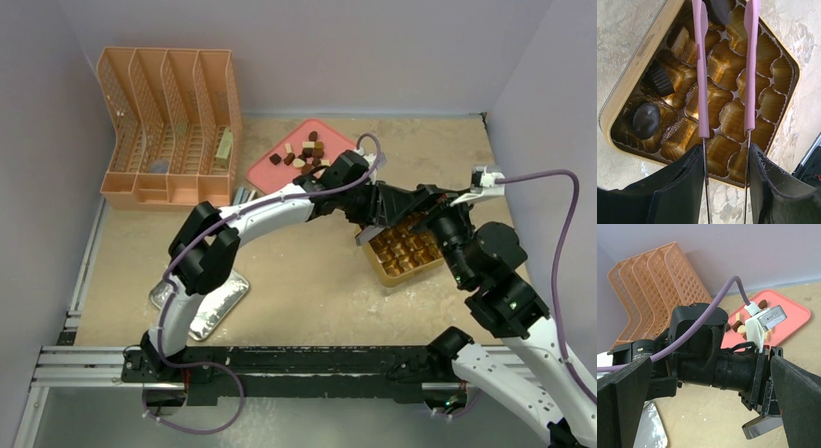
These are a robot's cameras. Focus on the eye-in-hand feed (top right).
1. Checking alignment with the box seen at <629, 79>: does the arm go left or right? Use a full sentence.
Horizontally, the box seen at <629, 79> is offset from the gripper to the left.
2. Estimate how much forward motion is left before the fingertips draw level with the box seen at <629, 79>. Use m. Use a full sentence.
Moving straight along its axis, the tool tip reaches the level of the box seen at <629, 79> after 0.044 meters.
